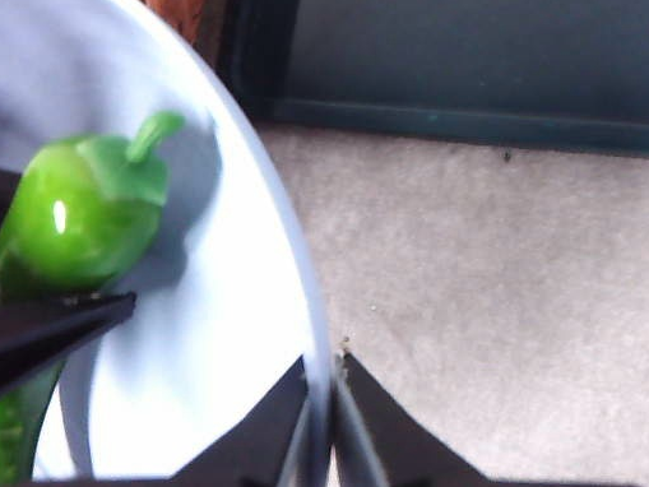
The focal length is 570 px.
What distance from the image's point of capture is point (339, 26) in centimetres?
28.2

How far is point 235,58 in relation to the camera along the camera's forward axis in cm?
31.3

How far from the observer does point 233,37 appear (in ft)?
1.029

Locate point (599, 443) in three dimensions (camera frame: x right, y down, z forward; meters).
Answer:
(0.105, 0.076, 0.218)

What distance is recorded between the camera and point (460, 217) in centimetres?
25.0

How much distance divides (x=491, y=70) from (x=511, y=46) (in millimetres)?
12

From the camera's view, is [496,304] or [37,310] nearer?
[37,310]

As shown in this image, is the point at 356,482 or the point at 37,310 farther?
the point at 37,310

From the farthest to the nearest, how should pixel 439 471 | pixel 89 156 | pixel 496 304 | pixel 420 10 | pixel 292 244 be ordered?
pixel 420 10 > pixel 496 304 > pixel 89 156 > pixel 292 244 > pixel 439 471

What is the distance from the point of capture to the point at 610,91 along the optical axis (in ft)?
0.725

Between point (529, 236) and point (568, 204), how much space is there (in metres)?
0.019

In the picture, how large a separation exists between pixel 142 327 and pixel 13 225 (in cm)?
4.6

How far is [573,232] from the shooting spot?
22.7 cm

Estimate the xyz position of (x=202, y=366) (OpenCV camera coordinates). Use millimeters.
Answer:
(-33, 34, 156)

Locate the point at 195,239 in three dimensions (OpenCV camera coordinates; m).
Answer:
(-0.034, -0.001, 0.151)

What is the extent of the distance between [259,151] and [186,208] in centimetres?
5.1

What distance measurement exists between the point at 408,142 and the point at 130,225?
16.0 centimetres

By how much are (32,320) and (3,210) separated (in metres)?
0.049

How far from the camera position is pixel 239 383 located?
14.7 cm

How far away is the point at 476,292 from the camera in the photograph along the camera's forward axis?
24.5 cm

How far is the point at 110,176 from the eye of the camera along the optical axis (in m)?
0.131

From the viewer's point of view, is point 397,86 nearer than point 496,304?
No

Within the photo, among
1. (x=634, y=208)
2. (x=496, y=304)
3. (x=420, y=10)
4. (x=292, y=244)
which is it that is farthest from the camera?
(x=420, y=10)
